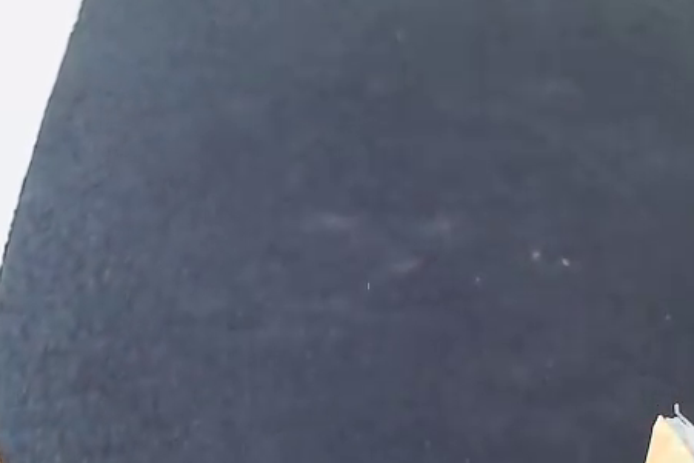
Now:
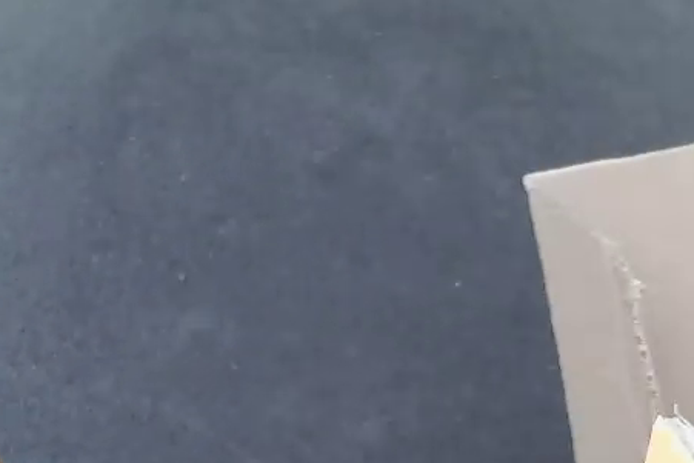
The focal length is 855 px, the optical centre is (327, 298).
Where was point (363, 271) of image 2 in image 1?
[657, 82]
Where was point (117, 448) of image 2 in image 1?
[506, 138]
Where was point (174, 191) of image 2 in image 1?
[541, 17]
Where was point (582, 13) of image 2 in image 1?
out of view
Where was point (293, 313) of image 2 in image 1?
[615, 93]
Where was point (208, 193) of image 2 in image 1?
[563, 22]
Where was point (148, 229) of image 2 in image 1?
[525, 33]
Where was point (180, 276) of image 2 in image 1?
[547, 60]
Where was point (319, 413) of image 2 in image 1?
[629, 145]
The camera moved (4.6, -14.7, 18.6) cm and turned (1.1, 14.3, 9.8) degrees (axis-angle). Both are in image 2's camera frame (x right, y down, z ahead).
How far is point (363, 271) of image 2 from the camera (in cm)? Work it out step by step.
Match in image 1: (657, 82)
Lens distortion: too large to triangulate
Estimated depth ≈ 36.8 cm
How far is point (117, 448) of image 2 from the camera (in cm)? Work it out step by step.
Match in image 1: (506, 138)
Lens distortion: too large to triangulate
Estimated depth ≈ 31.0 cm
